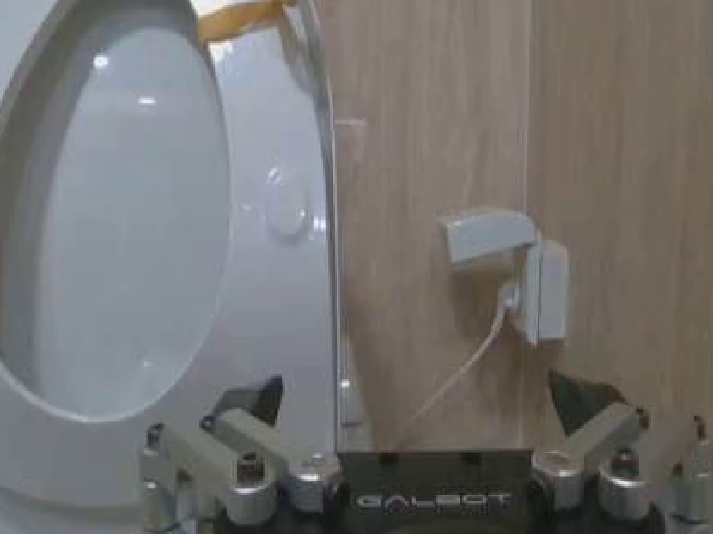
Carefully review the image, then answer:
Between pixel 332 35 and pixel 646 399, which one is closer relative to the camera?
pixel 646 399

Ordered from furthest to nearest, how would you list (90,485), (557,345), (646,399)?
(557,345)
(646,399)
(90,485)

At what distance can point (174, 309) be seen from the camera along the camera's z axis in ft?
1.693

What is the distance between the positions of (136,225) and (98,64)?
0.395 feet

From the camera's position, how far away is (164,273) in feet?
1.702

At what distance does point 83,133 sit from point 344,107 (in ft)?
1.177

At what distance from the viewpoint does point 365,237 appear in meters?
0.788

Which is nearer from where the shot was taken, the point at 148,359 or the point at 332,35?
the point at 148,359

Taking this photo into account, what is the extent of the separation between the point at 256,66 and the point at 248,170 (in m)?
0.074

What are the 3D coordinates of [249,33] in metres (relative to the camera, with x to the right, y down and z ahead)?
(-0.092, -0.155, 0.485)

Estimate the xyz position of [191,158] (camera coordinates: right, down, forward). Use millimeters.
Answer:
(-152, -77, 525)

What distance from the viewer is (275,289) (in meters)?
0.441

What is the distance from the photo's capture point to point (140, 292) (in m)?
0.517

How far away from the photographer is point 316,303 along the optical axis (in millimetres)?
439

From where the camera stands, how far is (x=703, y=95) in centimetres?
43.8

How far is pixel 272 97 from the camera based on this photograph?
0.474 meters

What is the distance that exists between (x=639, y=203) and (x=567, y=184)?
0.174 metres

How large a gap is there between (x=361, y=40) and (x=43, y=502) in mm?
566

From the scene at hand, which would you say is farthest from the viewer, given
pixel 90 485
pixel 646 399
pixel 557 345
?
pixel 557 345

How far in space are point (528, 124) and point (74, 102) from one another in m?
0.585

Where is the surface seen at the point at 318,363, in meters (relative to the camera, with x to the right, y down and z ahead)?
(-0.027, 0.053, 0.426)

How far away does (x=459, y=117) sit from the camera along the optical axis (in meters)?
0.792

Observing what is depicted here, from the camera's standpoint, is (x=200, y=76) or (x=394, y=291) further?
(x=394, y=291)
